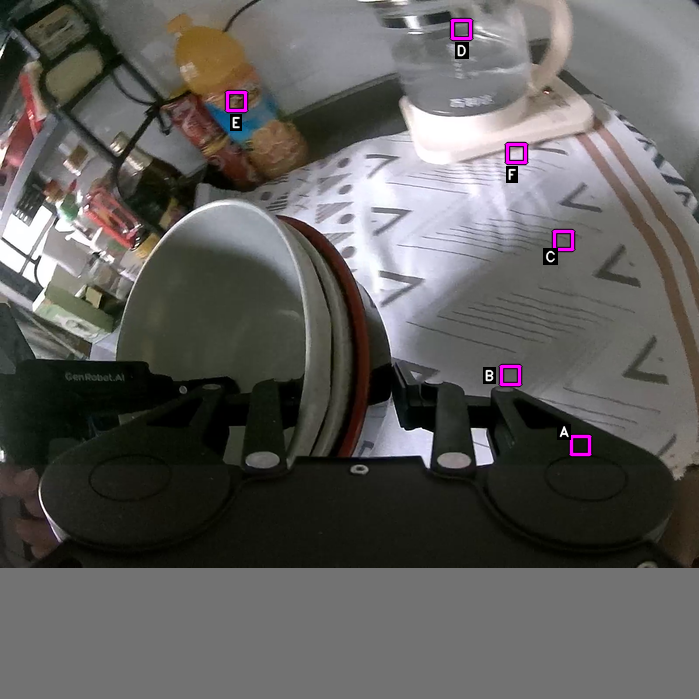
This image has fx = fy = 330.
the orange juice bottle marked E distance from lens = 32.0 centimetres
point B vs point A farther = point B
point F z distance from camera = 29.3 centimetres
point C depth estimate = 23.6 centimetres
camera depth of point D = 19.7 centimetres
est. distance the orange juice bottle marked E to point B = 40.0 centimetres
